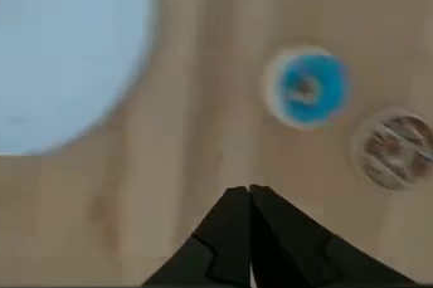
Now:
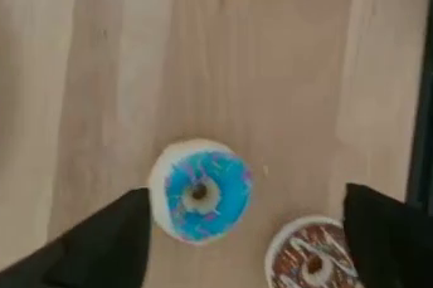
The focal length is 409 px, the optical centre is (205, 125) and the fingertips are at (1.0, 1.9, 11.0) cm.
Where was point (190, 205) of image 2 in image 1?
[297, 97]
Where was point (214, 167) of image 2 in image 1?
[317, 67]
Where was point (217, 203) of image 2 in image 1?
[318, 97]
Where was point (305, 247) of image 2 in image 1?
[390, 134]
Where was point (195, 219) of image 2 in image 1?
[300, 107]
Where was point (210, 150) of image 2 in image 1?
[315, 53]
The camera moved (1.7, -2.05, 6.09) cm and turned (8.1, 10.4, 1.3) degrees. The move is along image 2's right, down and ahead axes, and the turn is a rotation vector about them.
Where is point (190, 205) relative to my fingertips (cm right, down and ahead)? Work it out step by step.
Match in image 1: (297, 97)
Lens distortion: small
Without the rotation = (297, 97) rotated by (-8.1, -10.4, -1.3) degrees = (221, 154)
Shift in y = 154 - 205 = -51 px
Pixels from centre = 154 - 125 = 29 px
Depth = (focal length · move down - pixels from centre · move ahead) / shift = (409 · (-2.05) - 29 · 6.09) / (-51) = (-838.45 - 176.61) / (-51) = -1015.06 / (-51) = 19.9 cm
Right of the camera = (x - centre x) · depth / focal length = (190 - 205) · 19.9 / 409 = -0.7 cm
Down from the camera = (y - centre y) · depth / focal length = (205 - 125) · 19.9 / 409 = 3.9 cm
From the fingertips = (right, down, depth) - fingertips = (-0.7, 3.9, 19.9) - (1.0, 1.9, 11.0) = (-1.7, 2.0, 8.9) cm
Would the fingertips close on that exact spot? no
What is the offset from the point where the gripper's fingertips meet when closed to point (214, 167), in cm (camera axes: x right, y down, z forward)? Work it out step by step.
Match in image 1: (317, 67)
Lens distortion: small
Without the rotation = (317, 67) rotated by (-8.1, -10.4, -1.3) degrees = (239, 125)
Shift in y = 125 - 167 = -42 px
Pixels from centre = 125 - 125 = 0 px
Depth = (focal length · move down - pixels from centre · move ahead) / shift = (409 · (-2.05) - 0 · 6.09) / (-42) = (-838.45 - 0) / (-42) = -838.45 / (-42) = 20.0 cm
Right of the camera = (x - centre x) · depth / focal length = (214 - 205) · 20.0 / 409 = 0.4 cm
Down from the camera = (y - centre y) · depth / focal length = (167 - 125) · 20.0 / 409 = 2.1 cm
From the fingertips = (right, down, depth) - fingertips = (0.4, 2.1, 20.0) - (1.0, 1.9, 11.0) = (-0.6, 0.2, 9.0) cm
Would the fingertips close on that exact spot? no
